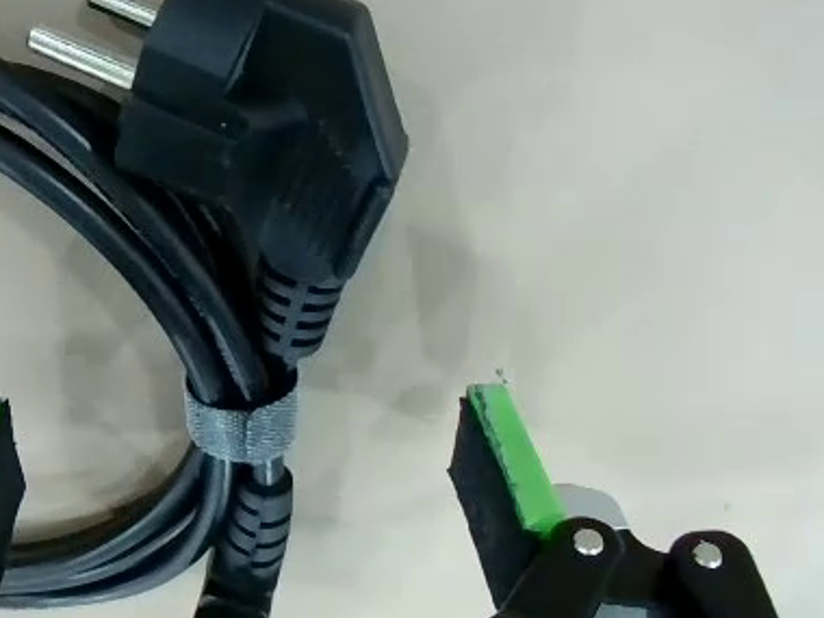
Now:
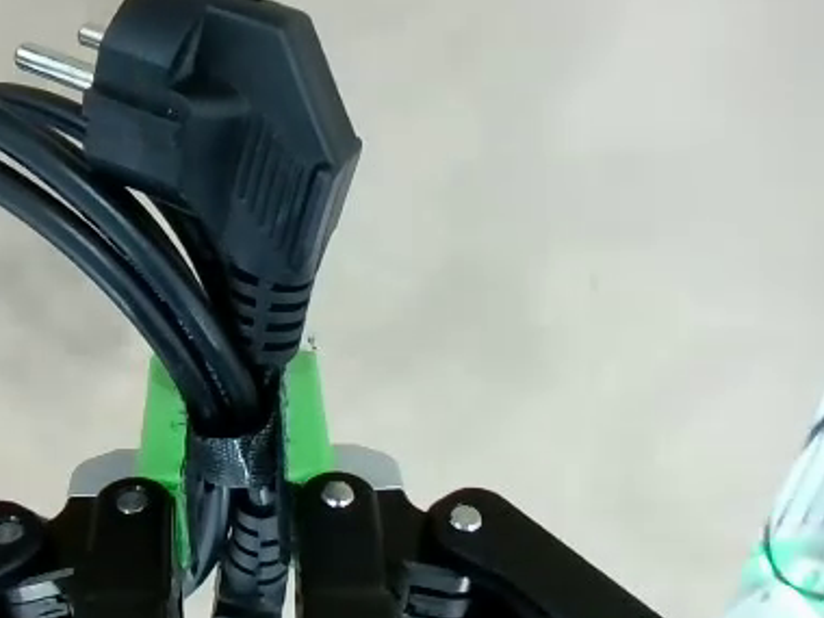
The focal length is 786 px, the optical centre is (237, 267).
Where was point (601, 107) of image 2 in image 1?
[799, 301]
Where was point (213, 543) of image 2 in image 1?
moved
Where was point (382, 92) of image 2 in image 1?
[504, 285]
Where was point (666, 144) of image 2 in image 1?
out of view
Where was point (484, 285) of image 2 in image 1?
hidden
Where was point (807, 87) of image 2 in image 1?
out of view
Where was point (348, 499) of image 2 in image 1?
on the gripper
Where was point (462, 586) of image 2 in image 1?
on the gripper
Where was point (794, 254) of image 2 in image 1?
out of view
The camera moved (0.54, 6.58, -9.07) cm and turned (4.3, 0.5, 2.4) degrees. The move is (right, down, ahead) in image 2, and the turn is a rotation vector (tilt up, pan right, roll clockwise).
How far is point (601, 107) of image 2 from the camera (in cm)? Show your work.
Same point in image 1: (799, 301)
Lens distortion: too large to triangulate
Depth by eye ≈ 23.5 cm
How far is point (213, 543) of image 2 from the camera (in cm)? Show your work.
Same point in image 1: it moved, so can't triangulate
Depth by eye ≈ 14.8 cm
